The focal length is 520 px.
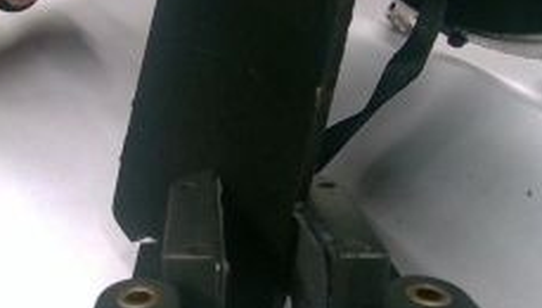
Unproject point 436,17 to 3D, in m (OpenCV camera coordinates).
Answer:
(0.039, -0.032, 0.129)

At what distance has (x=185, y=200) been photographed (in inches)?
3.51

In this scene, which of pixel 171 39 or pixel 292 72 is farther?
pixel 171 39

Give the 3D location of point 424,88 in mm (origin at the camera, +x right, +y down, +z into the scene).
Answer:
(48, -20, 171)

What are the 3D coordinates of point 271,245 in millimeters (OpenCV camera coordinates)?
(0, 16, 92)

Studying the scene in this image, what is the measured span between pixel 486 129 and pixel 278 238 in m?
0.092

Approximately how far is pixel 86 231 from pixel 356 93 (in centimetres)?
10.0

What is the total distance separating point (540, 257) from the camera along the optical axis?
0.131 m

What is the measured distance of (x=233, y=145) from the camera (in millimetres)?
98

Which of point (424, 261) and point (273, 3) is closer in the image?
point (273, 3)

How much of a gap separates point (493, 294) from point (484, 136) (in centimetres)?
4.9

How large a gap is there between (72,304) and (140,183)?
0.159 ft

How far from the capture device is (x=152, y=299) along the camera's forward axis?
65 mm

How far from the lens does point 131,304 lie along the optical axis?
65 mm

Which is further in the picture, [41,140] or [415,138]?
[41,140]

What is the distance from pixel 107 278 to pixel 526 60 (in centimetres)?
14.5

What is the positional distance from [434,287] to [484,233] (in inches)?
2.91

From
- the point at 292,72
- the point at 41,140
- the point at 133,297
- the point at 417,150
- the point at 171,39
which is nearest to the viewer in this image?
the point at 133,297

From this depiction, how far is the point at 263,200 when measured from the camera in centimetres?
9.3

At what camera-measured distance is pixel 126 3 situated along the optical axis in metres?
0.243

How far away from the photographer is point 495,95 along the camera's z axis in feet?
0.536

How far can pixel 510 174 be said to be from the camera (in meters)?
0.146

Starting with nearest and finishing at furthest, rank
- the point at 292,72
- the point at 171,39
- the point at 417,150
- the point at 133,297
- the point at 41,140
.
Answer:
the point at 133,297 → the point at 292,72 → the point at 171,39 → the point at 417,150 → the point at 41,140
